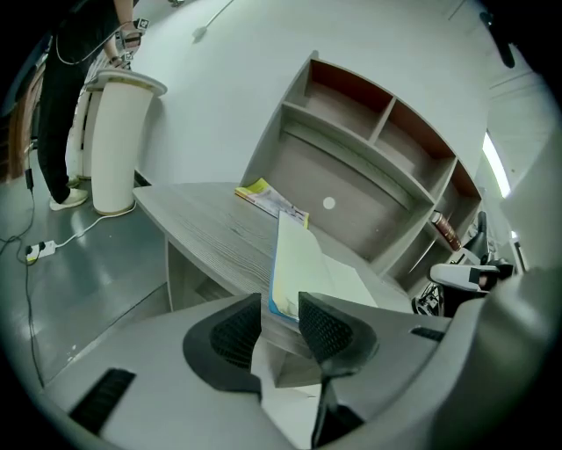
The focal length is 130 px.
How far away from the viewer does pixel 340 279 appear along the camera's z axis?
271 mm

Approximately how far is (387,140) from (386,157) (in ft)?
0.637

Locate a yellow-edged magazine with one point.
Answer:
(269,198)

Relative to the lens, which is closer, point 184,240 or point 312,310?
point 312,310

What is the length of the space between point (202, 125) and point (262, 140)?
522 millimetres

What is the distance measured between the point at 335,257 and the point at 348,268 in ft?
0.178

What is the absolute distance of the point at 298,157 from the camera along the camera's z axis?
0.505 m

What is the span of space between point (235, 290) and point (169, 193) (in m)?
0.247

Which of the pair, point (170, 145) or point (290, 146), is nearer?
point (290, 146)

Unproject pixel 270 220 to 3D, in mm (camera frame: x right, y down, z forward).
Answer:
(-30, -16, 374)

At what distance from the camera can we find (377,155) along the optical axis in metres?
0.330

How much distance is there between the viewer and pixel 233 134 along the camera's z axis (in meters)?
0.567

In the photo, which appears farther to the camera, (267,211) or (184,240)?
(267,211)

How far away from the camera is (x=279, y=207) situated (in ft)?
1.524

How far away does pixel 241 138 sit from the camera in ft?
1.853

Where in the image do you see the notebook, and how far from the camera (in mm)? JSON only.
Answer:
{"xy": [299, 263], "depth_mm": 169}

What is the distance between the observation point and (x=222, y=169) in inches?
25.11

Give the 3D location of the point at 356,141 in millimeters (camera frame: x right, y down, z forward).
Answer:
(237, -262, 338)

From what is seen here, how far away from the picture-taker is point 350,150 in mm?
425
